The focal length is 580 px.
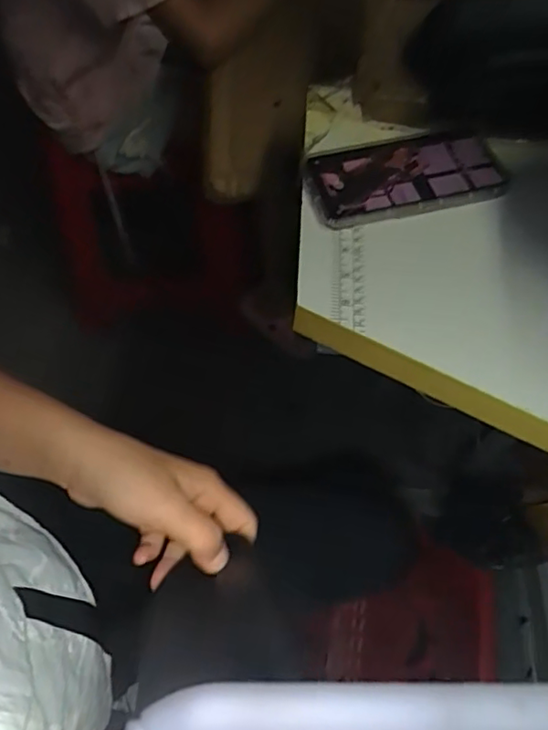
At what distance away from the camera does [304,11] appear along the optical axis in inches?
30.32

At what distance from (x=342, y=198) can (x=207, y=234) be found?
0.505 metres

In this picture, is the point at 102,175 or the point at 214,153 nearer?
the point at 214,153

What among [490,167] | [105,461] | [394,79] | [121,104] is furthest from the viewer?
[121,104]

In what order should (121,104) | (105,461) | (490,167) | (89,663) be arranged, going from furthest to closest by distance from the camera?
(121,104)
(490,167)
(89,663)
(105,461)

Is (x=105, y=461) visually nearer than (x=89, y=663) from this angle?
Yes

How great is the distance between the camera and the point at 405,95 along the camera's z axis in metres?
0.560

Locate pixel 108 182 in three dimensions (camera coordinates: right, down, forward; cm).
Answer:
(-25.8, -28.5, 90.4)

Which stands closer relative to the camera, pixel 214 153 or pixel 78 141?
pixel 214 153

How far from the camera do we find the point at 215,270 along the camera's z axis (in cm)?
102.7

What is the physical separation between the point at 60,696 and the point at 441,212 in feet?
1.496

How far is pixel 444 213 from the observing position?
0.498 metres

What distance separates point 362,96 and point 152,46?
400 millimetres

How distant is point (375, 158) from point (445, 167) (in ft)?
0.197

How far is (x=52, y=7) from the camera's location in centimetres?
70.2

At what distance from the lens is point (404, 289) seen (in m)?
0.560

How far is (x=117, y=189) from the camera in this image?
3.010 feet

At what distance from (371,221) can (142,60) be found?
0.531 metres

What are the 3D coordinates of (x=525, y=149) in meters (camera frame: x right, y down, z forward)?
(0.237, -0.204, 0.549)

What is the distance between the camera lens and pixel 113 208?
3.134ft

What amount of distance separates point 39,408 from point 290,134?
1.476 ft

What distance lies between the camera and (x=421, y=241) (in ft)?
1.691

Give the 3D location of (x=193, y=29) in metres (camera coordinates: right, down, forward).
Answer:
(-0.089, -0.371, 0.643)
